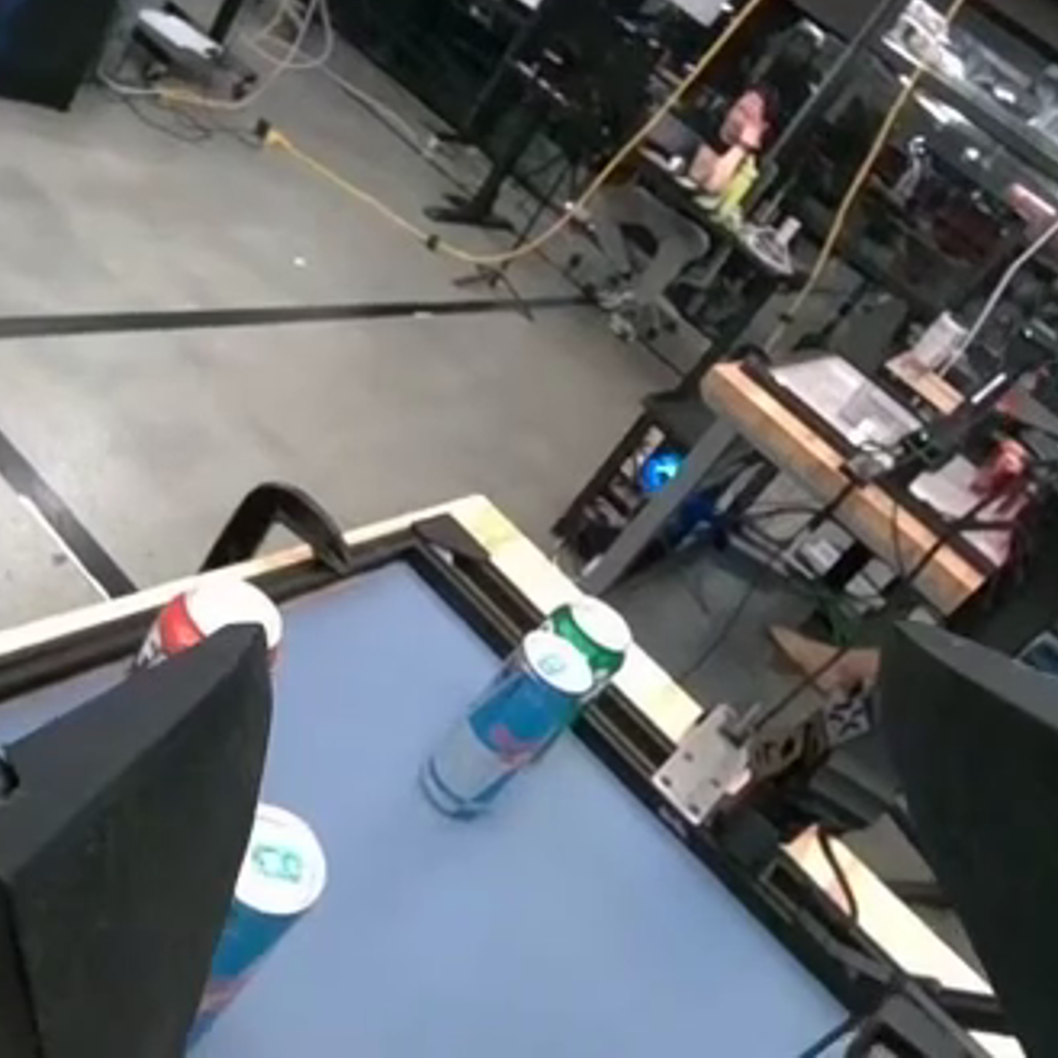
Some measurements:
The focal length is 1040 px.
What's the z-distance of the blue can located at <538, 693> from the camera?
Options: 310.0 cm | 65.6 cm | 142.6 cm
65.6 cm

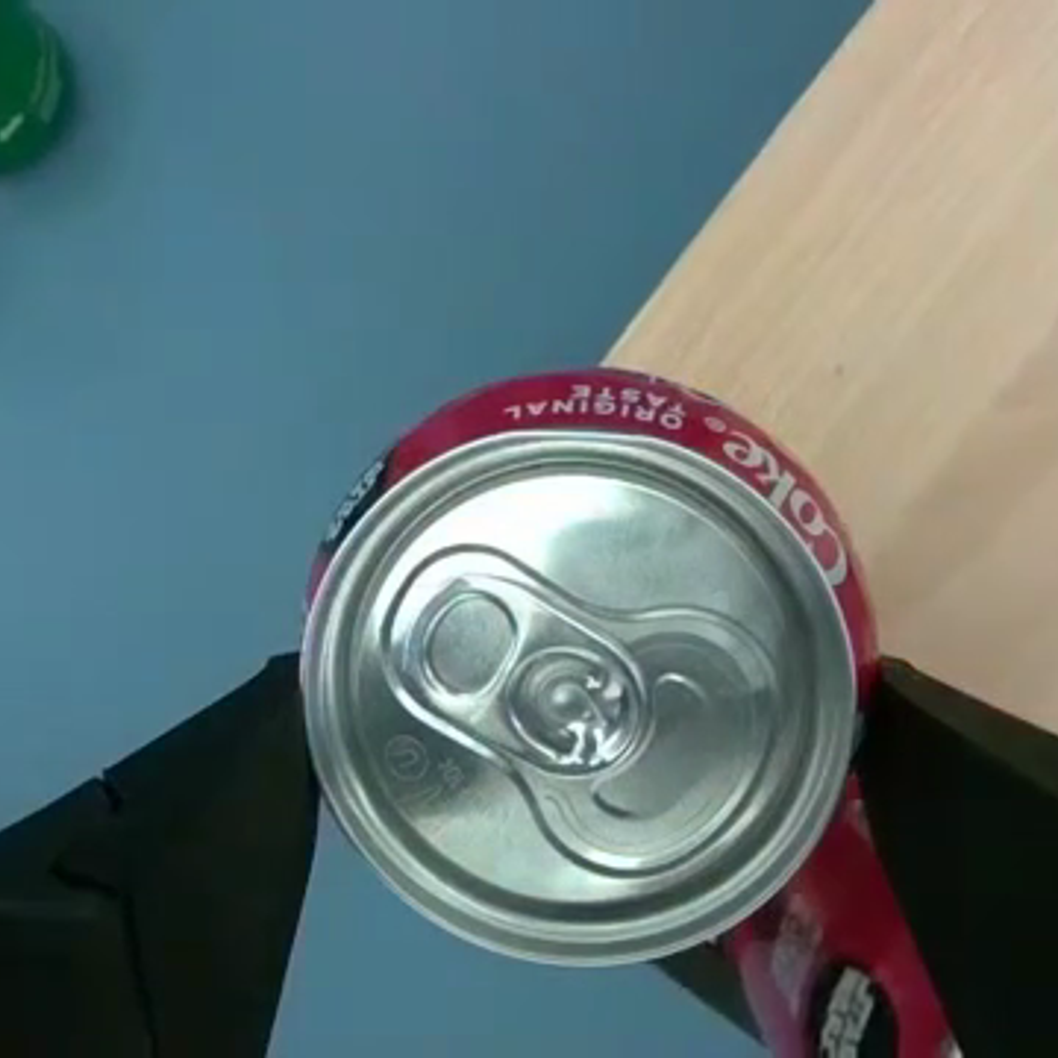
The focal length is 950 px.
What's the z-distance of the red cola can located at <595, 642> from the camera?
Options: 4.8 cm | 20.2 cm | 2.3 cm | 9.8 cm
9.8 cm

